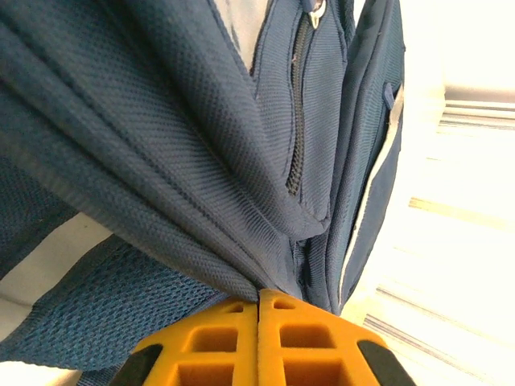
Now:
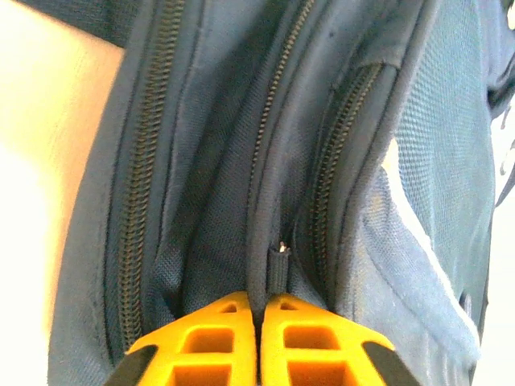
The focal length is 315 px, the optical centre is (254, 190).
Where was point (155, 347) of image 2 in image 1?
on the gripper
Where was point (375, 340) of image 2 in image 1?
on the gripper
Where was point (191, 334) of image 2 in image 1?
on the gripper
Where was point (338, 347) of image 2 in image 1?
on the gripper
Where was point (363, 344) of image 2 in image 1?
on the gripper
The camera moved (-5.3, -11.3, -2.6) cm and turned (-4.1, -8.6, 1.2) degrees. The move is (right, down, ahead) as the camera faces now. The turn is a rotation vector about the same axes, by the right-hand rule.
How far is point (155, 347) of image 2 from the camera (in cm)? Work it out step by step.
Same point in image 1: it moves with the camera, so can't triangulate
Depth by eye: about 6.3 cm
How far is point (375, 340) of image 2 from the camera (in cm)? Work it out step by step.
Same point in image 1: it moves with the camera, so can't triangulate
Depth by eye: about 6.3 cm
